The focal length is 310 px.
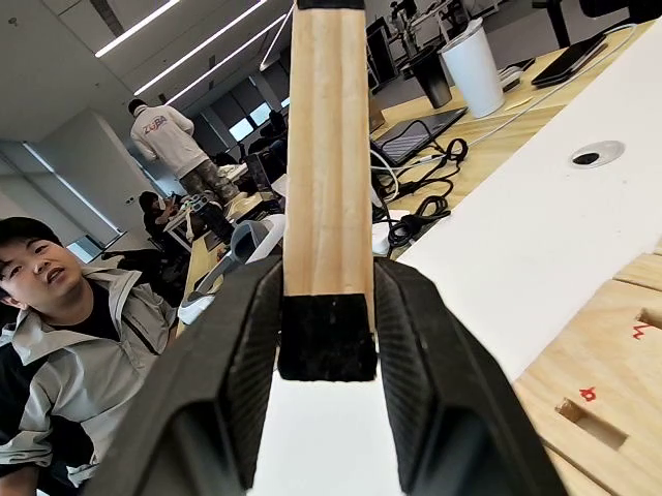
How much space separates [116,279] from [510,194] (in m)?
0.942

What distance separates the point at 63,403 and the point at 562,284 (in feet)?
3.220

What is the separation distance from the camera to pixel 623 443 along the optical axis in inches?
7.00

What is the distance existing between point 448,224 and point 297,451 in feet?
1.219

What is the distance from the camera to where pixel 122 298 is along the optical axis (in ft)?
2.735

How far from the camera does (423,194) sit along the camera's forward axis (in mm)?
622

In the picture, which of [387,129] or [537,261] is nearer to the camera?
[537,261]

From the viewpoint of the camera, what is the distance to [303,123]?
0.348 ft

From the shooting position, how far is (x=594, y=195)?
358mm

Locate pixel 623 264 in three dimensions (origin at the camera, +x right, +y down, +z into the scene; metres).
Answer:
(0.265, 0.007, 0.282)

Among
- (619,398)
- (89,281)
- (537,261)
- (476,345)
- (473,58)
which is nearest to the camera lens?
(476,345)

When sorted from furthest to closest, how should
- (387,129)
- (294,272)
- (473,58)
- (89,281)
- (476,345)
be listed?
(387,129), (89,281), (473,58), (294,272), (476,345)

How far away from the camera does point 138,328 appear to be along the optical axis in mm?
853

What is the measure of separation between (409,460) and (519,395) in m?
0.212

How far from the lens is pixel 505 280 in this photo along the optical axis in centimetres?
34.5

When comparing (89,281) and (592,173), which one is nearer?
(592,173)

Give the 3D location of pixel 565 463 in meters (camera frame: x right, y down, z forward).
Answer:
(0.141, 0.124, 0.187)

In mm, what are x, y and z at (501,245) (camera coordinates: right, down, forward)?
(213, -13, 387)

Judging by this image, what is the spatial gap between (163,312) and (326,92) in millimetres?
1004

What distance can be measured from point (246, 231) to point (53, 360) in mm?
540

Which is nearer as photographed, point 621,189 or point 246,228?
point 621,189

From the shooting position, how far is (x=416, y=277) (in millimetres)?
82

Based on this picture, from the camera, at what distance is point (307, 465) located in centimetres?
32.1
